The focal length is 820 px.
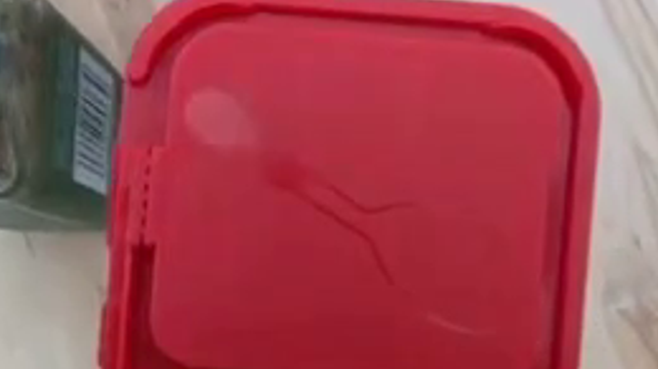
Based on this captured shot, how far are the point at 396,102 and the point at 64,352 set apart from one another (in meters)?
0.169

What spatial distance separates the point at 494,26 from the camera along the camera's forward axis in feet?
0.281

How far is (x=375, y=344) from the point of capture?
0.259 ft

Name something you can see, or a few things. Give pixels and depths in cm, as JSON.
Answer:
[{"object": "red tin", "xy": [340, 317], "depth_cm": 7.9}]

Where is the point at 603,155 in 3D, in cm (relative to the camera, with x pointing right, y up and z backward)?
(7.0, 0.7, -22.4)

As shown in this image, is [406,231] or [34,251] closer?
[406,231]

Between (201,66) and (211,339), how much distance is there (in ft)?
0.088

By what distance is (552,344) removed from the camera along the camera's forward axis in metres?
0.083

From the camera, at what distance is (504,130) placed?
83 millimetres

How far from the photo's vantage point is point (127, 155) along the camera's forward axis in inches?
3.20

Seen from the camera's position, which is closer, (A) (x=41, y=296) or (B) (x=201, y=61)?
(B) (x=201, y=61)

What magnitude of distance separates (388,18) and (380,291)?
0.028m

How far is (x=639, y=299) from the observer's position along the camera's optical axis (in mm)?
218

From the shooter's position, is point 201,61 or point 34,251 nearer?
point 201,61

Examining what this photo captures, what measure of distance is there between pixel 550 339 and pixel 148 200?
0.042 metres

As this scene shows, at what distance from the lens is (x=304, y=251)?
7.9cm

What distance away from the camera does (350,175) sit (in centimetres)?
8.1

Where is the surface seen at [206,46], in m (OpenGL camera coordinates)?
(-0.012, 0.013, -0.082)
